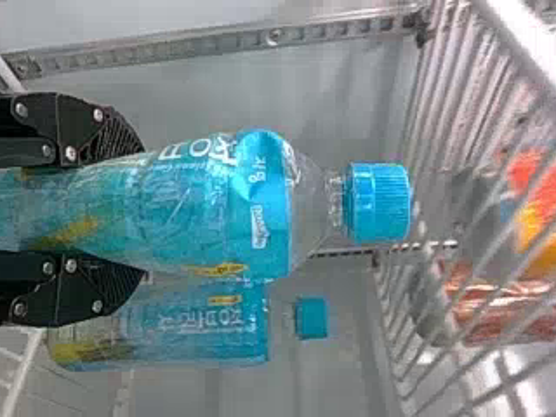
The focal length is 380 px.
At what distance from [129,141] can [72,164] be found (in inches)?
1.47

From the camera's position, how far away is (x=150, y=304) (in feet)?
0.882

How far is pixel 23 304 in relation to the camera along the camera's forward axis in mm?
113

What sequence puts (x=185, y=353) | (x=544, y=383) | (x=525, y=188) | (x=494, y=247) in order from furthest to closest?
(x=544, y=383) → (x=185, y=353) → (x=494, y=247) → (x=525, y=188)

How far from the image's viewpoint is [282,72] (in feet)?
0.873

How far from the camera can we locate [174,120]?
0.294 meters

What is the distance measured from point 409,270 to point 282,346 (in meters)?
0.186

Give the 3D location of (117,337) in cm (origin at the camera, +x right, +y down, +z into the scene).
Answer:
(-11.4, 9.2, 26.2)

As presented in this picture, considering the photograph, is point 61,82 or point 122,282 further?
point 61,82

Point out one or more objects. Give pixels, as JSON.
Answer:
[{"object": "orange-capped bottle", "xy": [511, 310]}]

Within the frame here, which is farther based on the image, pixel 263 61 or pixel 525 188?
pixel 263 61

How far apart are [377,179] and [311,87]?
0.599 feet

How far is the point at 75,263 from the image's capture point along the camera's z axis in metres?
0.131

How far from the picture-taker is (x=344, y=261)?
1.503ft

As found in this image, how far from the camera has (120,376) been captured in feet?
1.285

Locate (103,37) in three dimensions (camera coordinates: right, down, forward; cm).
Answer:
(-11.5, -11.3, 24.1)

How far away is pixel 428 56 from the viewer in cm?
23.1

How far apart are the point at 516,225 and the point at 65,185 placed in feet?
0.609
